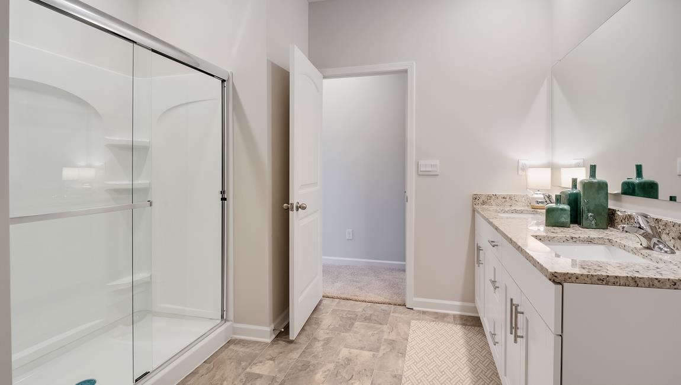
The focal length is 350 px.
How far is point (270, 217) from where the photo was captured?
7.55ft

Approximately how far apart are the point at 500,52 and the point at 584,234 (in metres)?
1.68

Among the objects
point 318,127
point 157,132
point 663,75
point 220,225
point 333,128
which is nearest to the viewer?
point 663,75

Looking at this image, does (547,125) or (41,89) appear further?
(547,125)

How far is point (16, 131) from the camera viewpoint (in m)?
1.30

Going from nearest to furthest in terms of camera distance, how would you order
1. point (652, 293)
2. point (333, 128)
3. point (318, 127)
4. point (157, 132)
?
point (652, 293)
point (157, 132)
point (318, 127)
point (333, 128)

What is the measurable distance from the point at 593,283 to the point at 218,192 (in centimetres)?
202

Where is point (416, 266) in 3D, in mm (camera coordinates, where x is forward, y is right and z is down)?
(2840, 618, 608)

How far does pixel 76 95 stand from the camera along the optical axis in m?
1.51

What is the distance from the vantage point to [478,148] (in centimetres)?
269

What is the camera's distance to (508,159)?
2.64 meters

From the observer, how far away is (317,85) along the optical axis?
273 centimetres

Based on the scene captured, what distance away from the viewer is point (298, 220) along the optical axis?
230 centimetres

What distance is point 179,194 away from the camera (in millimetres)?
2068

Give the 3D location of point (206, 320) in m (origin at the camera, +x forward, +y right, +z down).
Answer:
(2.22, -0.86, 0.82)

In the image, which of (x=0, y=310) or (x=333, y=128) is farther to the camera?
(x=333, y=128)

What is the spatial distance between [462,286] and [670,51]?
6.41 feet

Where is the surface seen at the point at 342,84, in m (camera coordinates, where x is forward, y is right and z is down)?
(4.20, 0.03, -1.30)

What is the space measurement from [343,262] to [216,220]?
2264 millimetres

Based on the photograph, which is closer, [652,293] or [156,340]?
[652,293]

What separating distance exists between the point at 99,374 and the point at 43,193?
34.2 inches

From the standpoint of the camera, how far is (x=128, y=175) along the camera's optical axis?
167cm

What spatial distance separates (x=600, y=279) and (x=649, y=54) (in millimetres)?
1147
